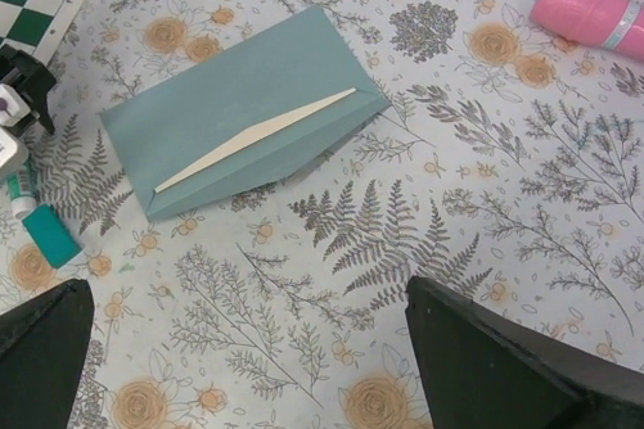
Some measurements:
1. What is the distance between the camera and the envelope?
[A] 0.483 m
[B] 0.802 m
A
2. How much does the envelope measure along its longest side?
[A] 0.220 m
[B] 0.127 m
A
